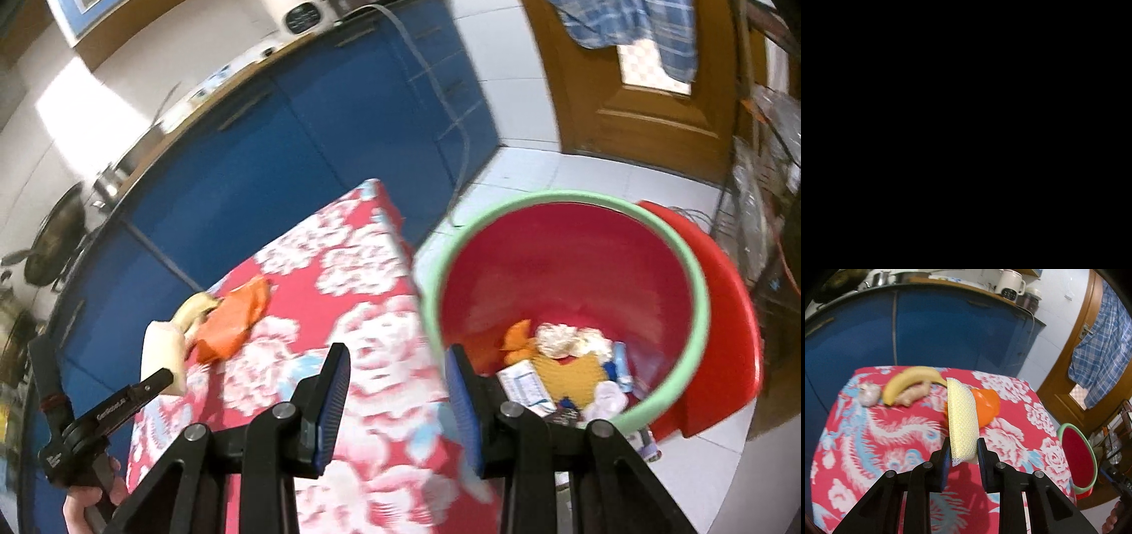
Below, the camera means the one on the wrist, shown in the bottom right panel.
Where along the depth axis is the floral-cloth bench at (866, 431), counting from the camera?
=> 0.171 m
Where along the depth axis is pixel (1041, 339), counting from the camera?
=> 0.956 m
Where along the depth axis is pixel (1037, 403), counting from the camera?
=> 0.328 m
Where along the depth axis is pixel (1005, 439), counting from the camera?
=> 0.227 m
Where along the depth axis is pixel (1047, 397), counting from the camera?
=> 1.158 m
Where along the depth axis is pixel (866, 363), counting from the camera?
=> 0.327 m
